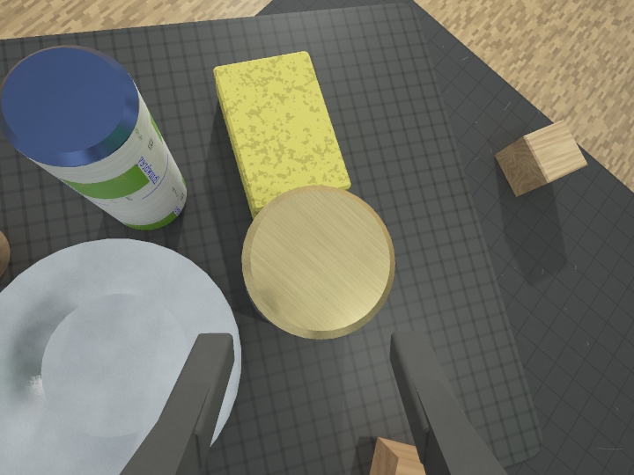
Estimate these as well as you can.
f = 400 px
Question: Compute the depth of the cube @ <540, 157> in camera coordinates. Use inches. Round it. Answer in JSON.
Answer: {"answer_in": 12}

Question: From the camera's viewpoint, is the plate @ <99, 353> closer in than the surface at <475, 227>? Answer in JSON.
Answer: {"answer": true}

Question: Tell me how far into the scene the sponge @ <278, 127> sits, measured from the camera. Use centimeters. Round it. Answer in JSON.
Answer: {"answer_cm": 27}

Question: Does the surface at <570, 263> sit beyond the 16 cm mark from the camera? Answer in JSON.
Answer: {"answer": true}

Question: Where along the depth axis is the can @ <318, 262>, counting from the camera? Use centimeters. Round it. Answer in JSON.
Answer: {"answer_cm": 19}

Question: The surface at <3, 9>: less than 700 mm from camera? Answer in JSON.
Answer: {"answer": false}

